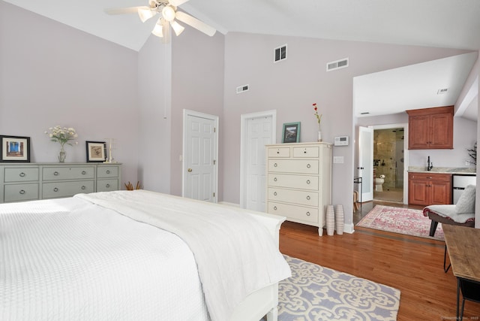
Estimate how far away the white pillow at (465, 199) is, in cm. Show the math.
Edges: (469, 184), (468, 213)
True size ≈ 36.8 cm
Size in pixels = √((469 − 468)² + (213 − 184)²) = 29 px
Focal length ≈ 240 px
Distance = focal length × true size / size in pixels = 240 × 36.8 / 29 = 304.6 cm
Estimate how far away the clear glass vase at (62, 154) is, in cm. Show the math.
Edges: (63, 145), (60, 162)
True size ≈ 27.0 cm
Size in pixels = √((63 − 60)² + (162 − 145)²) = 17 px
Distance = focal length × true size / size in pixels = 240 × 27.0 / 17 = 381.2 cm
